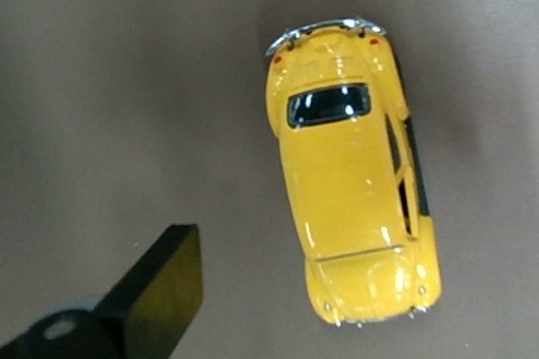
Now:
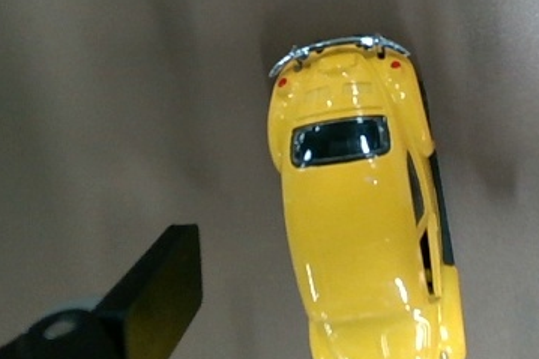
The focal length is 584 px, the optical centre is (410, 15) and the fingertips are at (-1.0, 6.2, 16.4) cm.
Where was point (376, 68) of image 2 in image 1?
[357, 45]
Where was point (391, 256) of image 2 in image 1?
[374, 200]
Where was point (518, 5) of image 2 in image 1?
out of view
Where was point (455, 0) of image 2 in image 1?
out of view
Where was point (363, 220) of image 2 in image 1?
[350, 169]
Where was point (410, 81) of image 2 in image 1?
[386, 55]
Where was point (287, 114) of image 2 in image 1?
[283, 86]
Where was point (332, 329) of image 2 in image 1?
[326, 272]
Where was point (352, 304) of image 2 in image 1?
[342, 244]
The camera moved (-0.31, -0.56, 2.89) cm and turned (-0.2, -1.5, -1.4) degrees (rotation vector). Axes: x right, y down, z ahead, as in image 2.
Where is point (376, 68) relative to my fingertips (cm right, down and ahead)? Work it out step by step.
In image 1: (357, 45)
Lens distortion: small
Corrected for the turn = (357, 45) rotated by (0.2, 1.5, 1.4) degrees = (372, 42)
Shift in y = 42 - 68 = -26 px
Pixels from centre = 42 - 15 = 27 px
Depth = (focal length * move down - pixels from centre * move ahead) / shift = (584 * (-0.56) - 27 * 2.89) / (-26) = (-327.04 - 78.03) / (-26) = -405.07 / (-26) = 15.6 cm
Right of the camera = (x - centre x) * depth / focal length = (376 - 410) * 15.6 / 584 = -0.9 cm
Down from the camera = (y - centre y) * depth / focal length = (68 - 15) * 15.6 / 584 = 1.4 cm
Offset = (right, down, depth) - fingertips = (-0.9, 1.4, 15.6) - (-1.0, 6.2, 16.4) = (0.1, -4.8, -0.8) cm
Would closing now pinch that exact spot? no
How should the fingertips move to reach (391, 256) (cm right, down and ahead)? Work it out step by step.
In image 1: (374, 200)
Lens distortion: small
Corrected for the turn = (374, 200) rotated by (0.2, 1.5, 1.4) degrees = (385, 197)
Shift in y = 197 - 256 = -59 px
Pixels from centre = 197 - 15 = 182 px
Depth = (focal length * move down - pixels from centre * move ahead) / shift = (584 * (-0.56) - 182 * 2.89) / (-59) = (-327.04 - 525.98) / (-59) = -853.02 / (-59) = 14.5 cm
Right of the camera = (x - centre x) * depth / focal length = (391 - 410) * 14.5 / 584 = -0.5 cm
Down from the camera = (y - centre y) * depth / focal length = (256 - 15) * 14.5 / 584 = 6.0 cm
Offset = (right, down, depth) - fingertips = (-0.5, 6.0, 14.5) - (-1.0, 6.2, 16.4) = (0.5, -0.2, -1.9) cm
Would closing now pinch that exact spot? yes
